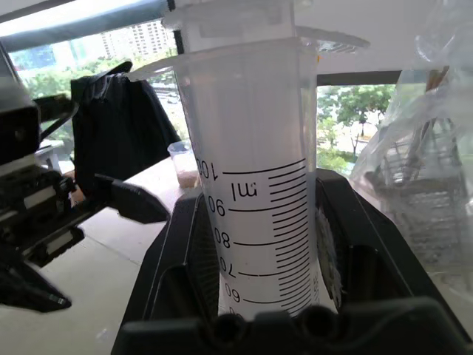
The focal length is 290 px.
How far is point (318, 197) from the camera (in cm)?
8.1
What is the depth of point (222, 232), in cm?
8.1
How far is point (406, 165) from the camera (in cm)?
30.5
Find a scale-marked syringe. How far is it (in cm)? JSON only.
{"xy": [267, 255], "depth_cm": 7.9}
